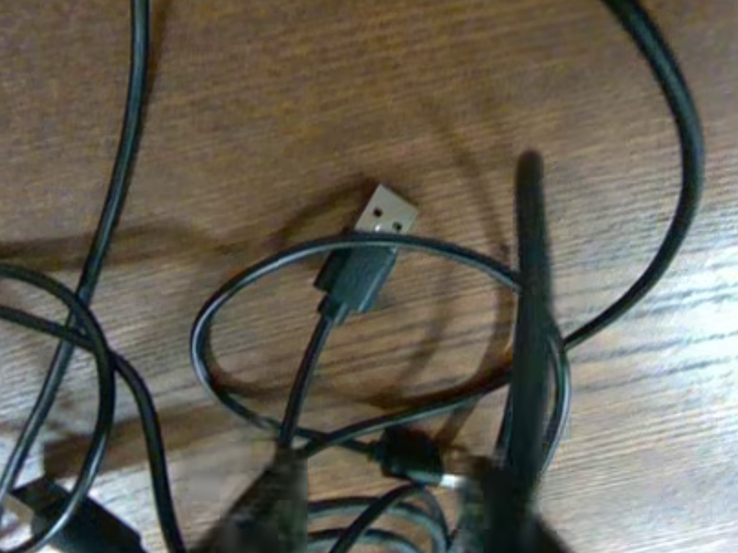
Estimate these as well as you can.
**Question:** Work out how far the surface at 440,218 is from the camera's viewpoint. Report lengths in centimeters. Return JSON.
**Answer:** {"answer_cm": 15.1}

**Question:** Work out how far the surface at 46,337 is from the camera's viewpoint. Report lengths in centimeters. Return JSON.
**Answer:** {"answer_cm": 15.8}

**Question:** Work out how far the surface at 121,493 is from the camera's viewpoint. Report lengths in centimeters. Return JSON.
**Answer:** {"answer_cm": 17.7}

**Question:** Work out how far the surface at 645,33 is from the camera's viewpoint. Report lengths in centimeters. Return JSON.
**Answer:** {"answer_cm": 13.6}

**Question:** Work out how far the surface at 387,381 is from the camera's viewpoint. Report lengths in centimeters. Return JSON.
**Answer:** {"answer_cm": 16.7}

